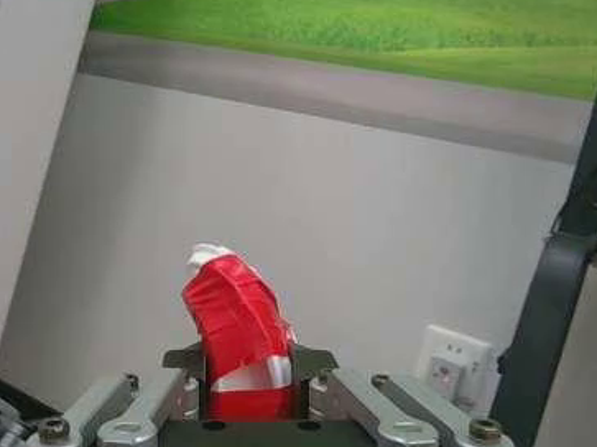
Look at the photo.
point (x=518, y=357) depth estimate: 64.9 centimeters
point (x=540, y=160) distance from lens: 91.2 centimeters
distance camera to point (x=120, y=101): 117.6 centimeters
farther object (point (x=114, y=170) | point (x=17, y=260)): point (x=114, y=170)
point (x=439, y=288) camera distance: 94.1 centimeters
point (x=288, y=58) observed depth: 106.1 centimeters
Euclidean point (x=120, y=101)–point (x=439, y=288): 66.3 centimeters
